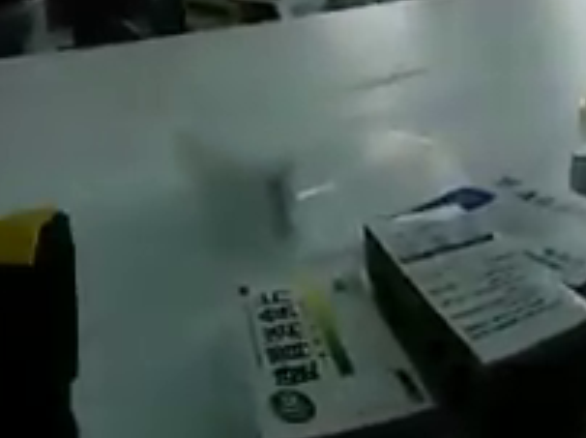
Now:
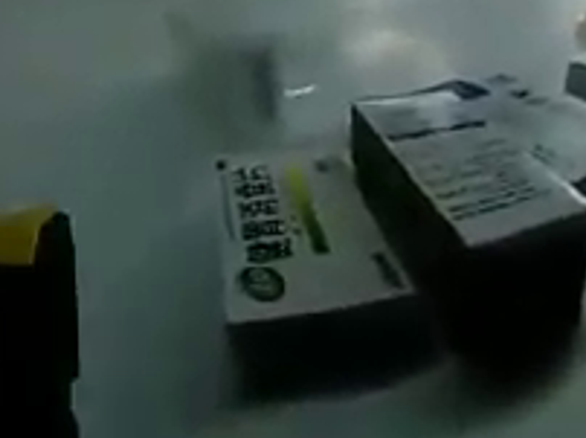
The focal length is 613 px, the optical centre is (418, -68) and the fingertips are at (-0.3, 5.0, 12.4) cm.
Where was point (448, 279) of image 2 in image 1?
[467, 393]
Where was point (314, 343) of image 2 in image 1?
out of view
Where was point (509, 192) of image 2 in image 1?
[520, 307]
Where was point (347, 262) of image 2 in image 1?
[372, 381]
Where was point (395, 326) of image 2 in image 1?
[420, 437]
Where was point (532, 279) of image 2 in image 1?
[546, 385]
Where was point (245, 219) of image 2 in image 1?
[270, 343]
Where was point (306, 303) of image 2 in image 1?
[335, 423]
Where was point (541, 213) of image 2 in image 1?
[551, 325]
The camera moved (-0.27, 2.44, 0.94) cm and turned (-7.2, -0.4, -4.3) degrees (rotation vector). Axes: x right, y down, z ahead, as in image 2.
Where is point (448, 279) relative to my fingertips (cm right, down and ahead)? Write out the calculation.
Match in image 1: (467, 393)
Lens distortion: significant, but it mostly cancels in the depth
Without the rotation = (467, 393) rotated by (7.2, 0.4, 4.3) degrees = (438, 285)
Disparity in x = 438 - 448 = -10 px
Pixels from centre = 438 - 418 = 20 px
Depth = (focal length · move right - pixels from centre · move ahead) / disparity = (613 · (-0.27) - 20 · 0.94) / (-10) = (-165.51 - 18.8) / (-10) = -184.31 / (-10) = 18.4 cm
Right of the camera ≈ 1.0 cm
Down from the camera ≈ 11.8 cm
From the fingertips = (right, down, depth) - fingertips = (1.0, 11.8, 18.4) - (-0.3, 5.0, 12.4) = (1.3, 6.8, 6.0) cm
Between the fingers? no
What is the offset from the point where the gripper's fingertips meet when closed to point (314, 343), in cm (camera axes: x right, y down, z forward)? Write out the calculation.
Match in image 1: out of view, so can't triangulate
Depth ≈ 16.3 cm
Right of the camera ≈ -3.4 cm
Down from the camera ≈ 13.3 cm
From the fingertips = (right, down, depth) - fingertips = (-3.4, 13.3, 16.3) - (-0.3, 5.0, 12.4) = (-3.1, 8.3, 3.9) cm
Between the fingers? no
